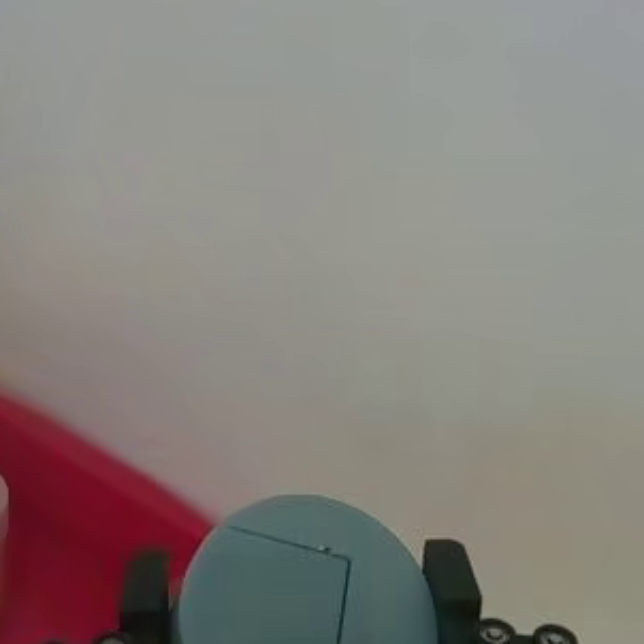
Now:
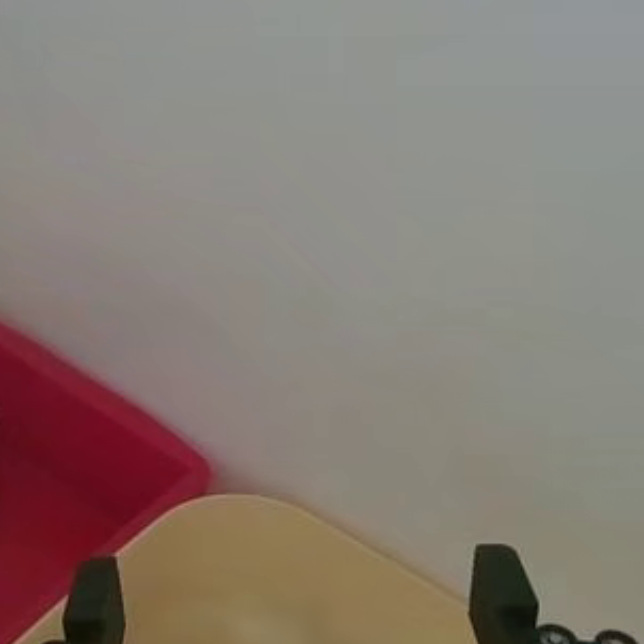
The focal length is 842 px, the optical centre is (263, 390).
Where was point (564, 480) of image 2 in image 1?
[570, 544]
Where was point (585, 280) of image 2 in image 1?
[579, 352]
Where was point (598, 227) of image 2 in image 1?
[588, 302]
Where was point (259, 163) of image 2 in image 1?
[258, 245]
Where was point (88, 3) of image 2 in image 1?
[88, 98]
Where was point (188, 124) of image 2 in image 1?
[189, 210]
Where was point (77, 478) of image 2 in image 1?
[93, 551]
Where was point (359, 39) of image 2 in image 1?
[349, 129]
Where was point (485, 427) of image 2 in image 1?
[490, 494]
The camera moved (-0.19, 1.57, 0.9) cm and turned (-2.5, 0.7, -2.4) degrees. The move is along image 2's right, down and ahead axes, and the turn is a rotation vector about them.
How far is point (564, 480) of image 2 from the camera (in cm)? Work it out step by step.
Match in image 1: (570, 544)
Lens distortion: small
Without the rotation = (570, 544) rotated by (2.5, -0.7, 2.4) degrees = (550, 518)
Disparity in y = 518 - 480 = 38 px
Pixels from centre = 518 - 390 = 128 px
Depth = (focal length * move down - pixels from centre * move ahead) / disparity = (842 * 1.57 - 128 * 0.9) / 38 = (1321.94 - 115.2) / 38 = 1206.74 / 38 = 31.8 cm
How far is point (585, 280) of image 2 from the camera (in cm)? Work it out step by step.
Match in image 1: (579, 352)
Lens distortion: small
Without the rotation = (579, 352) rotated by (2.5, -0.7, 2.4) degrees = (570, 328)
Disparity in y = 328 - 280 = 48 px
Pixels from centre = 328 - 390 = -62 px
Depth = (focal length * move down - pixels from centre * move ahead) / disparity = (842 * 1.57 - (-62) * 0.9) / 48 = (1321.94 - (-55.8)) / 48 = 1377.74 / 48 = 28.7 cm
